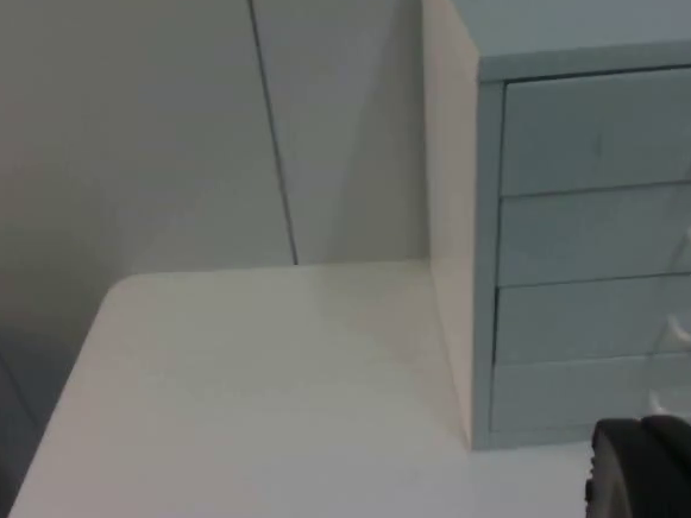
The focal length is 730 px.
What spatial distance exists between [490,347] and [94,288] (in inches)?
20.39

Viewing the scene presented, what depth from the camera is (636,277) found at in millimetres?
511

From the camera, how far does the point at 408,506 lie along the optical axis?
57.4 centimetres

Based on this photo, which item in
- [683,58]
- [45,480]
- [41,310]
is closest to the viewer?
[683,58]

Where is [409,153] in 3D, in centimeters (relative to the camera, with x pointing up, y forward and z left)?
(11.1, 77.2, -6.8)

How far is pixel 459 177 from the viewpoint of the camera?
0.53m

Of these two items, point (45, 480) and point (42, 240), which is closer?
point (45, 480)

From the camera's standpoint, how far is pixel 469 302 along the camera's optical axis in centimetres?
53.2

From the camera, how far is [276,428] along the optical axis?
2.135ft

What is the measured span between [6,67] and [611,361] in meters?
0.61

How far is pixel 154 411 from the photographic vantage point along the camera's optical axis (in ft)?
2.23

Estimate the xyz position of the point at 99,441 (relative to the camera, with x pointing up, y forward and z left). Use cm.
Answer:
(-16.3, 65.4, 21.9)

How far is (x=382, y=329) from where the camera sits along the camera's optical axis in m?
0.75

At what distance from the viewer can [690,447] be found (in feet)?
0.34

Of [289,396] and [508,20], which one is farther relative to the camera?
[289,396]

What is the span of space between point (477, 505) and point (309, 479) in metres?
0.14

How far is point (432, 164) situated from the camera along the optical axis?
27.64 inches

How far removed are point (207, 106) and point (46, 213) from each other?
22.5cm

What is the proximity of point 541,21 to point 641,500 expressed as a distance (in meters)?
0.43

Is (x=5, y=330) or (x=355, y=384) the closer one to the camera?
(x=355, y=384)

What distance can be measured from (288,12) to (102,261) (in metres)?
0.36

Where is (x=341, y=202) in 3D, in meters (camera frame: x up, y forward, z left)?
(0.062, 0.805, 0.004)

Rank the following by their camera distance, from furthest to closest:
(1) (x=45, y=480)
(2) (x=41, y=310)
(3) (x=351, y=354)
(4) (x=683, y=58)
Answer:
(2) (x=41, y=310) > (3) (x=351, y=354) > (1) (x=45, y=480) > (4) (x=683, y=58)
